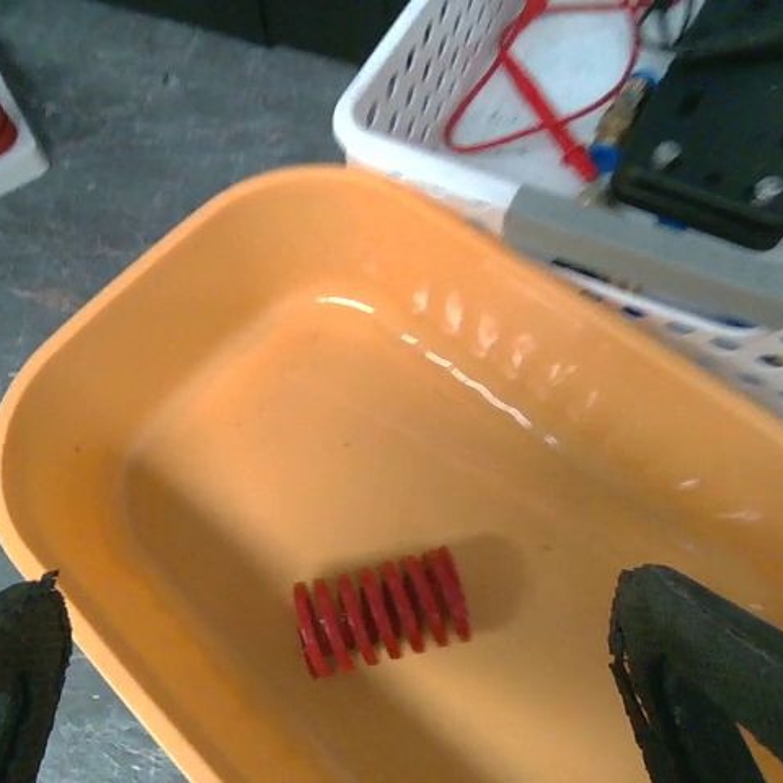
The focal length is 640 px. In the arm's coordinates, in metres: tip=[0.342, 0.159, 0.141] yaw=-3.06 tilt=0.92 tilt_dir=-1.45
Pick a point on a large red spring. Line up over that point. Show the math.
Large red spring: at (395, 604)
Where the gripper would land: (347, 651)
Gap right in the picture ~ 0.014 m
Gap up in the picture ~ 0.013 m
Picture right, in the arm's axes = (cos(yaw), sin(yaw)) = (cos(-3.06), sin(-3.06)) = (-0.997, -0.082)
Picture up, in the arm's axes = (-sin(yaw), cos(yaw)) = (0.082, -0.997)
Move = gap right * picture right + gap up * picture up = 0.014 * (-0.997, -0.082) + 0.013 * (0.082, -0.997) = (-0.013, -0.014) m
New position = tip + move = (0.342, 0.159) + (-0.013, -0.014) = (0.329, 0.145) m
Length of the move = sqrt((-0.013)**2 + (-0.014)**2) = 0.019 m
Already lined up (within 0.02 m)? 0.019 < 0.02, so yes
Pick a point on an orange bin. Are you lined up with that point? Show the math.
Orange bin: at (327, 384)
Where the gripper would land: (347, 651)
Gap right in the picture ~ -0.007 m
Gap up in the picture ~ 0.098 m
Picture right, in the arm's axes = (cos(yaw), sin(yaw)) = (cos(-3.06), sin(-3.06)) = (-0.997, -0.082)
Picture up, in the arm's axes = (-sin(yaw), cos(yaw)) = (0.082, -0.997)
Move = gap right * picture right + gap up * picture up = -0.007 * (-0.997, -0.082) + 0.098 * (0.082, -0.997) = (0.015, -0.097) m
New position = tip + move = (0.342, 0.159) + (0.015, -0.097) = (0.357, 0.062) m
Length of the move = sqrt(0.015**2 + (-0.097)**2) = 0.098 m
Lined up (within 0.02 m)? 0.098 >= 0.02, so no
